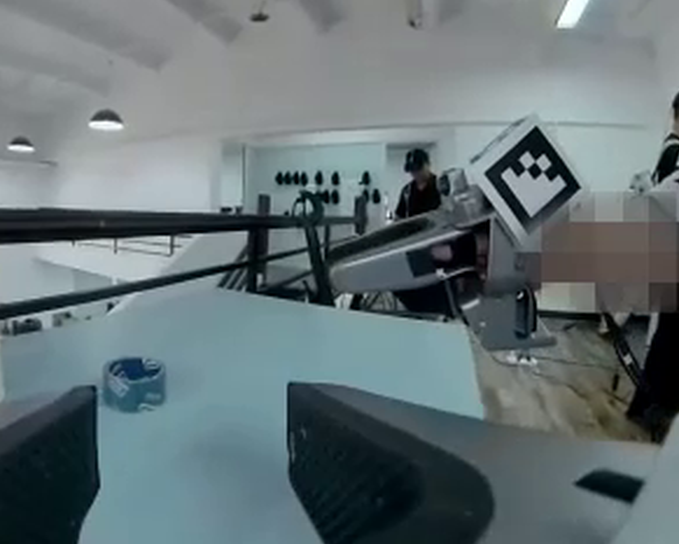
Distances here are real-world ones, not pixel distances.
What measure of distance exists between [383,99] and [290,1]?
1766 mm

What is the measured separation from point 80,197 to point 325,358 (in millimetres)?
6756

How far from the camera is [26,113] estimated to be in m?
4.382

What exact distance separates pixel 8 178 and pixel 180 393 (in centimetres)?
726.9

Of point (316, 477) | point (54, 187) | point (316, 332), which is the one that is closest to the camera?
point (316, 477)

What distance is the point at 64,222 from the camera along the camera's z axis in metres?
0.651

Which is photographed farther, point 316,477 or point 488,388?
point 488,388

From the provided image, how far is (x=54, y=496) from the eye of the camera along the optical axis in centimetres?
5.9

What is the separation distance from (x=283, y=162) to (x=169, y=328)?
5.326m

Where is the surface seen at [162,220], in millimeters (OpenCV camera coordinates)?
(-561, -159, 1024)

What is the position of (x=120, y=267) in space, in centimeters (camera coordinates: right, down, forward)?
(-388.5, 1.3, 552.1)

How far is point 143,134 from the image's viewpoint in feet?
16.614

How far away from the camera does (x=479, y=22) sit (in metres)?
4.137

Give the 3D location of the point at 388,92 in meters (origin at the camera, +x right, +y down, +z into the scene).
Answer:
(0.766, -2.334, 4.516)

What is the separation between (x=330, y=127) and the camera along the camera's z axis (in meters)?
4.721

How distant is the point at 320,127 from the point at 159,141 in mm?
2691

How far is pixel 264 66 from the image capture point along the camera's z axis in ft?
15.219

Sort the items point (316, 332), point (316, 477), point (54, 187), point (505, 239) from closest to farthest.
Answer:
point (316, 477)
point (505, 239)
point (316, 332)
point (54, 187)

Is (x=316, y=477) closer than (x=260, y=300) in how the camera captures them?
Yes

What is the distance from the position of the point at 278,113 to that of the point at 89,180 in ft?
12.570

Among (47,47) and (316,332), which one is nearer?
(316,332)

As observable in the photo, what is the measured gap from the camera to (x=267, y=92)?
4722 millimetres

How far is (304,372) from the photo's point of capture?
66.1 cm
